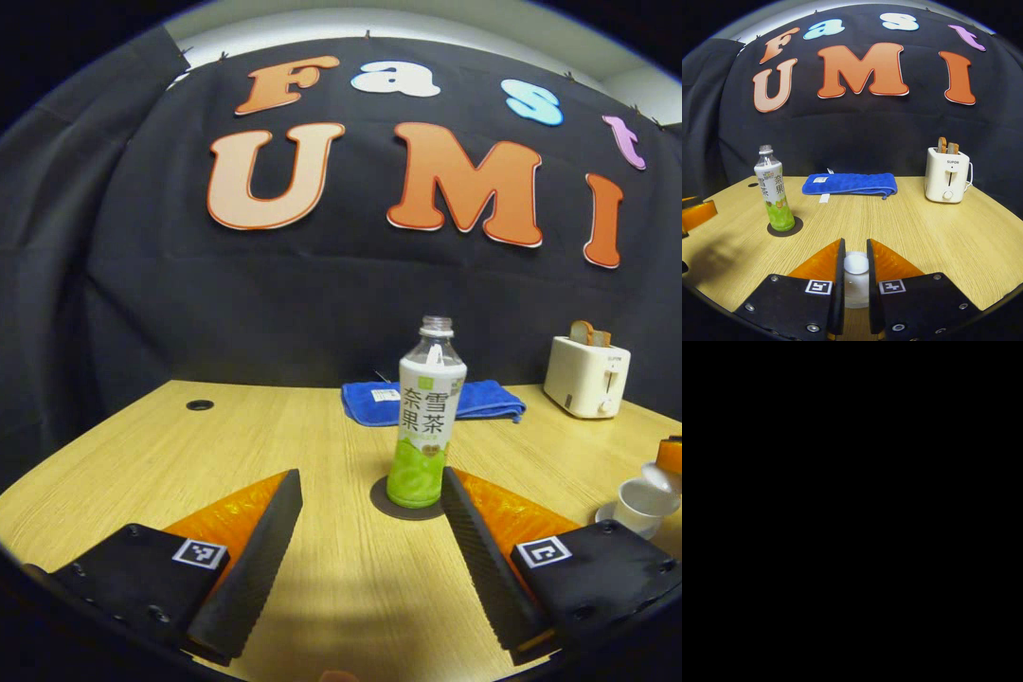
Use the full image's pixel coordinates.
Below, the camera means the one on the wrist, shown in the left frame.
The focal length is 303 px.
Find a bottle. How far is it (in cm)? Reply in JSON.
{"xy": [427, 416], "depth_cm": 26.4}
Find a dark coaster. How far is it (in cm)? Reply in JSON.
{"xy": [380, 502], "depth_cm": 31.9}
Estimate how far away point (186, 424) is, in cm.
46.4
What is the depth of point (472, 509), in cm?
10.4
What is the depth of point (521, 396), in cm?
69.3
